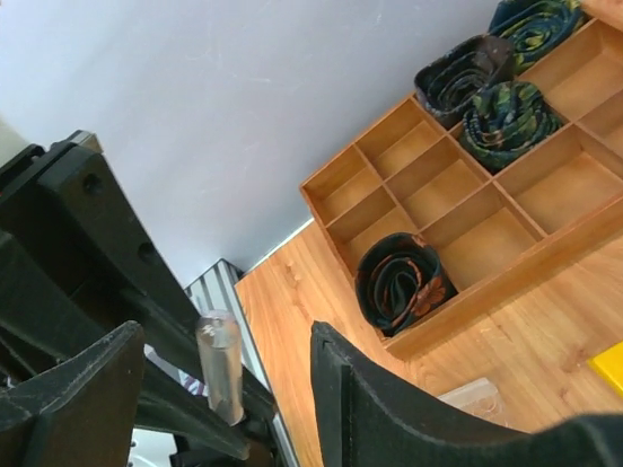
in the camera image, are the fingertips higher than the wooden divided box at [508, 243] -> No.
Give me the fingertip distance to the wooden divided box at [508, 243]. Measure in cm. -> About 42.4 cm.
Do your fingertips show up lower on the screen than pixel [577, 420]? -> No.
